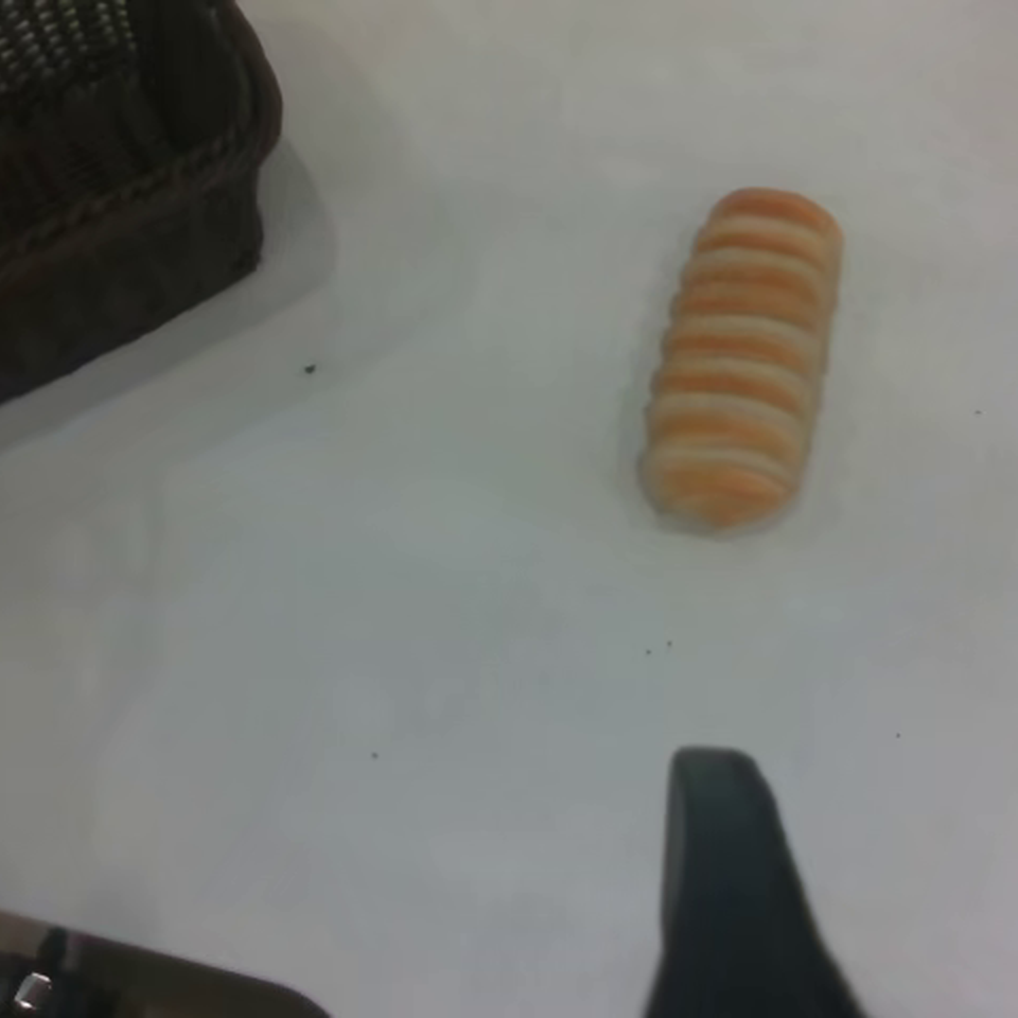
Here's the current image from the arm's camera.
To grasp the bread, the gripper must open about 61mm.
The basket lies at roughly 593mm from the camera.
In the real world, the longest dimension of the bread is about 140mm.
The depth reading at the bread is 492mm.
